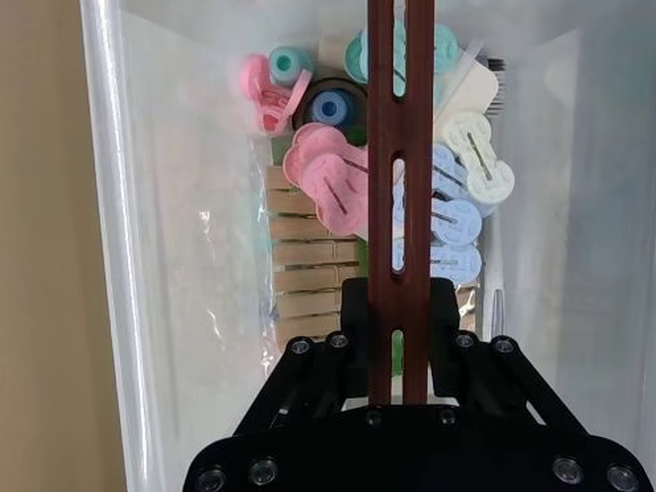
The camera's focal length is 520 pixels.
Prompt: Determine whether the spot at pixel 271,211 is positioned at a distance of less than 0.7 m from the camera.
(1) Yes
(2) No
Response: (1)

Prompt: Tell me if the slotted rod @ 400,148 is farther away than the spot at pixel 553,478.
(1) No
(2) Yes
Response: (2)

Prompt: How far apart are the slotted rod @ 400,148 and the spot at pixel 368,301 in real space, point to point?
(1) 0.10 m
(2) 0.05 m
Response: (2)

